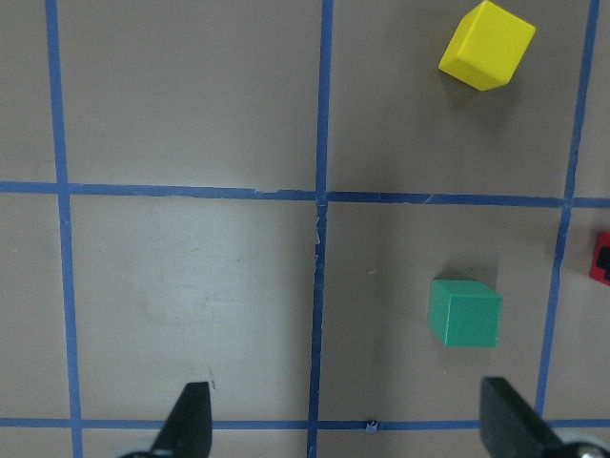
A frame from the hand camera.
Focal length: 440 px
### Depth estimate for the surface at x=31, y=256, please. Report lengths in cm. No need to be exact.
42 centimetres

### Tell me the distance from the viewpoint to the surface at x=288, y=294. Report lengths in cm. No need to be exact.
44 centimetres

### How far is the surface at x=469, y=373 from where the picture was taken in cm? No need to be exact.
46 centimetres

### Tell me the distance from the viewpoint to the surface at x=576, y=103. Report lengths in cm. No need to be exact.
42 centimetres

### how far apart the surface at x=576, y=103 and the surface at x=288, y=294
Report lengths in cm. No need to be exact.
33 centimetres

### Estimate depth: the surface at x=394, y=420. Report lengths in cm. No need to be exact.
47 centimetres

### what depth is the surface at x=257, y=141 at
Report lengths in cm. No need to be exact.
41 centimetres

